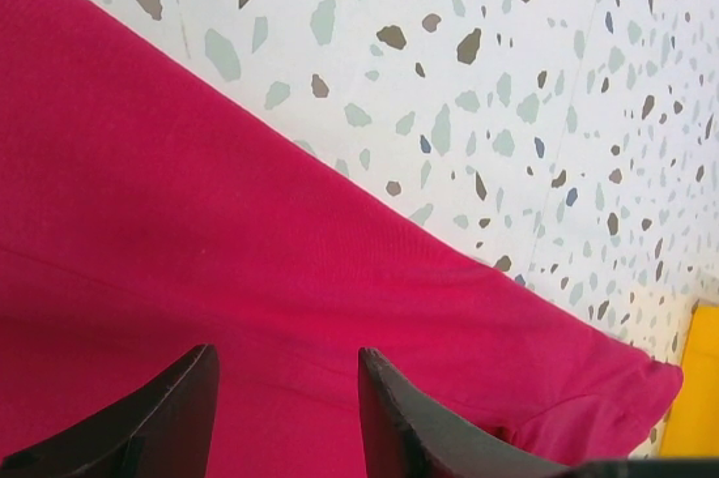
How far do I shift left or right to line up with the cloth seen at (94, 218)? Report lengths in inches.
=> left 3 inches
What's the forward offset of the cloth seen at (94, 218) from the fingertips along the tool axis? Report lengths in inches.
=> 2 inches
